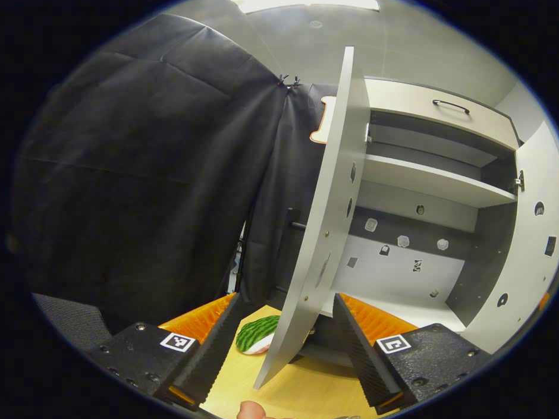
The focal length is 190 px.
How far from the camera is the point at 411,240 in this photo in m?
0.545

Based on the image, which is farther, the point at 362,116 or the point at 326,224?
the point at 362,116

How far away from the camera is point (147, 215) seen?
417 millimetres

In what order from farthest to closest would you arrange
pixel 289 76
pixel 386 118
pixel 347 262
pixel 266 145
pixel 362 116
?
pixel 289 76 → pixel 266 145 → pixel 347 262 → pixel 386 118 → pixel 362 116

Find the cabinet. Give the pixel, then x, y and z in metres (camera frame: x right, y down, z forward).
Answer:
[433,193], at (0.524, -0.067, 0.495)

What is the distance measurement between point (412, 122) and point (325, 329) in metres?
0.804

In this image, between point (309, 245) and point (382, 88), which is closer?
point (309, 245)

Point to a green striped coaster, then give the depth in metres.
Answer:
[257, 334], 0.489 metres

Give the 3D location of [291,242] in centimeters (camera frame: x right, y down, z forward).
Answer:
(4.9, 16.4, 80.9)

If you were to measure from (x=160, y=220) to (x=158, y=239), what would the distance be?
0.201ft

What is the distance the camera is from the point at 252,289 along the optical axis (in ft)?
2.634

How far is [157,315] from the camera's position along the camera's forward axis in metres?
0.432

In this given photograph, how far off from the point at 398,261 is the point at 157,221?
786mm

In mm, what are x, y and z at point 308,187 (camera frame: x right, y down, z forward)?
(125, -107, 802)

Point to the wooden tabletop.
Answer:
[302,388]

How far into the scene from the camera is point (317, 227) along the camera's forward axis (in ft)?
0.554

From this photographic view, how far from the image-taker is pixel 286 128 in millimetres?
873

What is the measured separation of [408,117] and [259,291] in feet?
3.175

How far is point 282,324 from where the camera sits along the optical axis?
178mm

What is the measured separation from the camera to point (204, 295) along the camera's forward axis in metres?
0.630
